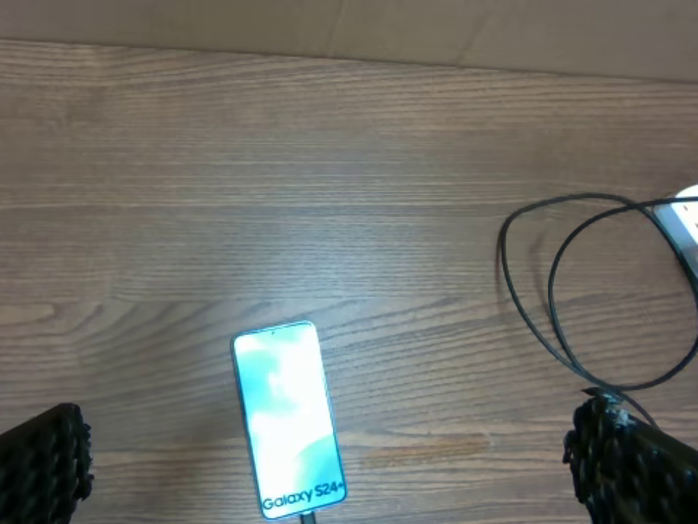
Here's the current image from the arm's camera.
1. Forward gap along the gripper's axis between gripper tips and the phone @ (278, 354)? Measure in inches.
10.7 inches.
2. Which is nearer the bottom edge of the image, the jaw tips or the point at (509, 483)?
The point at (509, 483).
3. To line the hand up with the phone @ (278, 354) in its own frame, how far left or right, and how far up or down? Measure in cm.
3.4 centimeters to the left, 18.7 centimeters down.
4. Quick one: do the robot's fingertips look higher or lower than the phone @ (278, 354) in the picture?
Lower.
